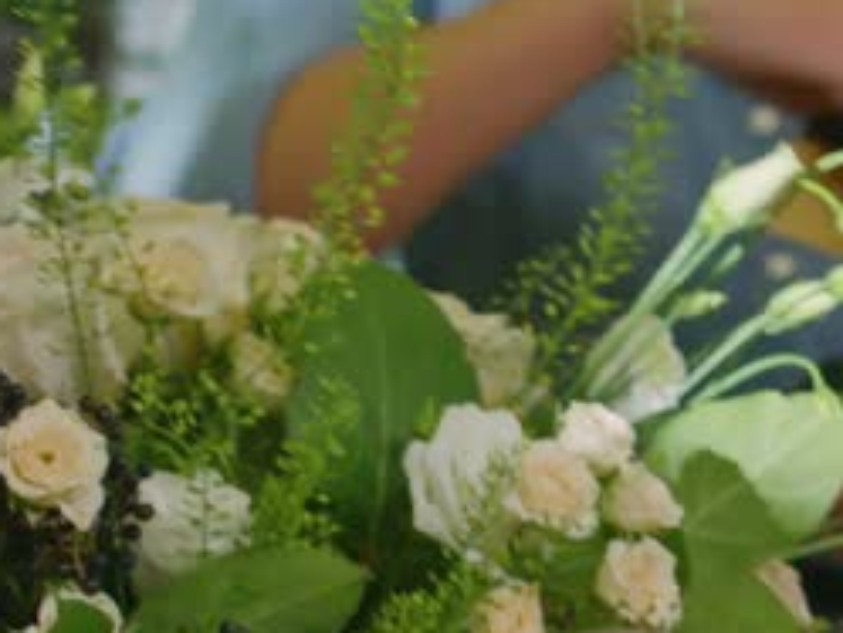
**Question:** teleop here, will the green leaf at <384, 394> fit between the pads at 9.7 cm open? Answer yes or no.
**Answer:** Yes.

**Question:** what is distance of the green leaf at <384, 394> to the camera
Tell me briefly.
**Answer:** Relative to the camera, the green leaf at <384, 394> sits at a depth of 96.6 cm.

